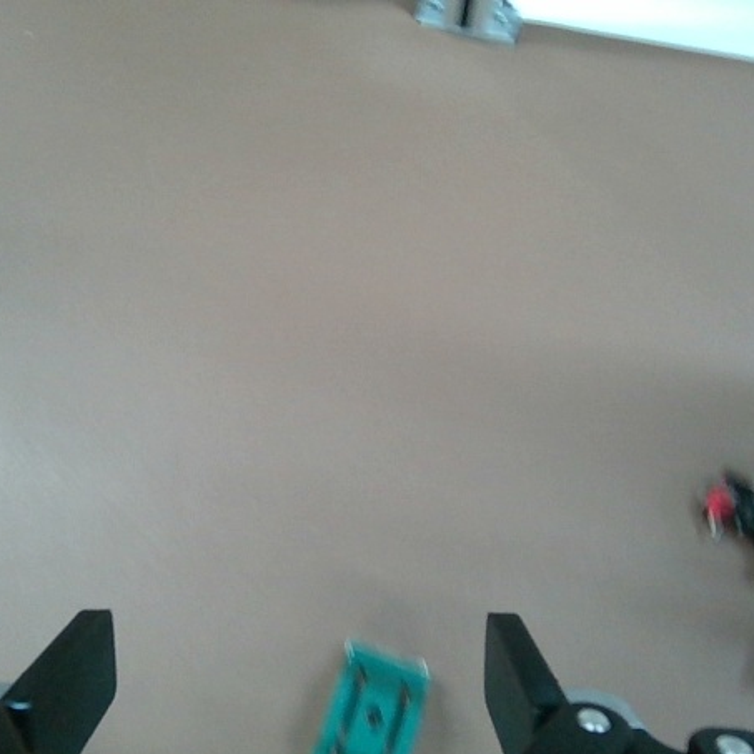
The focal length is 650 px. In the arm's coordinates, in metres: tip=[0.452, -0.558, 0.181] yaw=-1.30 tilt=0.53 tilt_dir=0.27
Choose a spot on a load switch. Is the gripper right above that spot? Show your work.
Load switch: pixel (368, 736)
Spot straight below the gripper: (323, 679)
Gap right in the picture ~ 0.021 m
Gap up in the picture ~ -0.025 m
Picture right, in the arm's axes = (cos(yaw), sin(yaw)) = (cos(-1.30), sin(-1.30)) = (0.267, -0.964)
Picture up, in the arm's axes = (-sin(yaw), cos(yaw)) = (0.964, 0.267)
Move = gap right * picture right + gap up * picture up = 0.021 * (0.267, -0.964) + (-0.025) * (0.964, 0.267) = (-0.018, -0.027) m
Target = tip + move = (0.452, -0.558) + (-0.018, -0.027) = (0.434, -0.585) m
Length of the move = sqrt((-0.018)**2 + (-0.027)**2) = 0.032 m
Lined up (within 0.02 m)? 0.032 >= 0.02, so no
